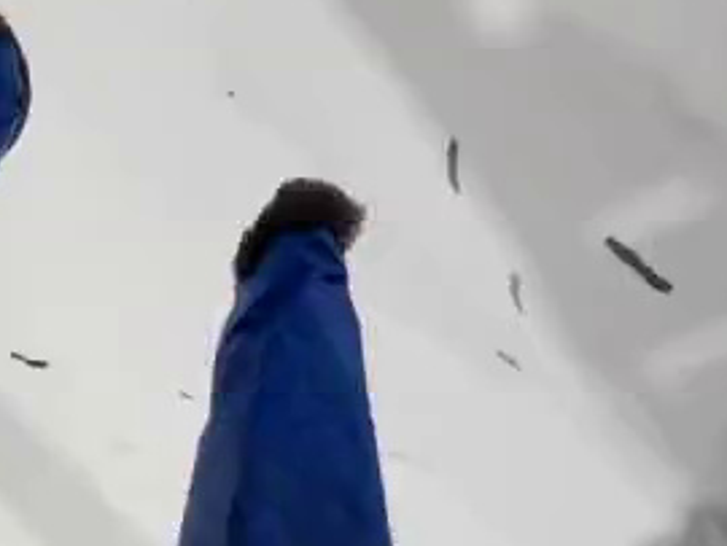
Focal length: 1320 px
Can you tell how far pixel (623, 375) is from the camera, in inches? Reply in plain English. The distance from the camera to pixel (623, 375) is 10.6 inches.
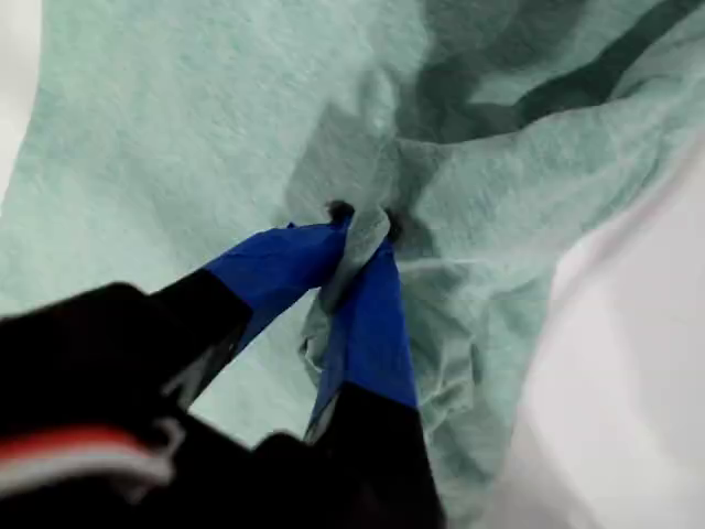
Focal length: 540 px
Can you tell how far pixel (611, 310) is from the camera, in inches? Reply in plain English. The distance from the camera to pixel (611, 310) is 7.0 inches.
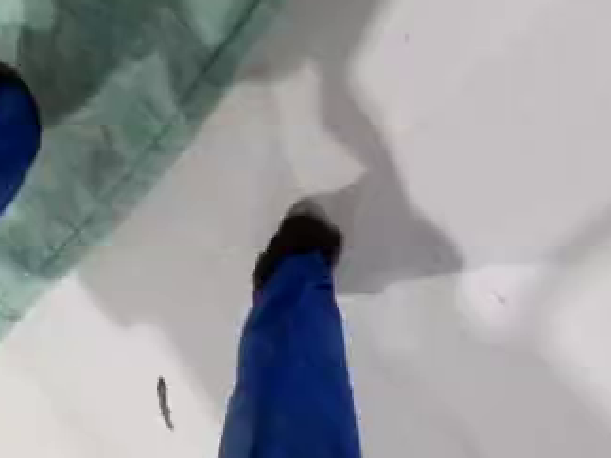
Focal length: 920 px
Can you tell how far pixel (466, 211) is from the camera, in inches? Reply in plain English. The distance from the camera to pixel (466, 211) is 5.7 inches.
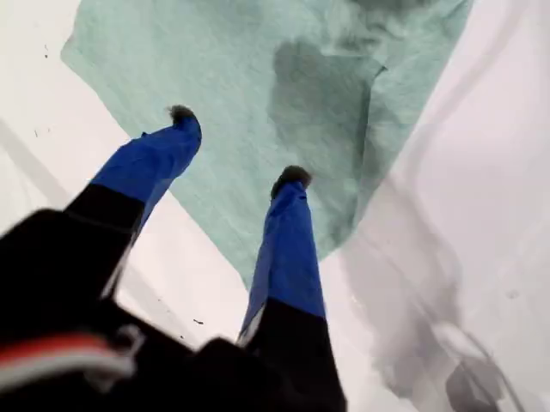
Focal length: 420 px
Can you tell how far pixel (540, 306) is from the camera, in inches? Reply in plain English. The distance from the camera to pixel (540, 306) is 10.1 inches.
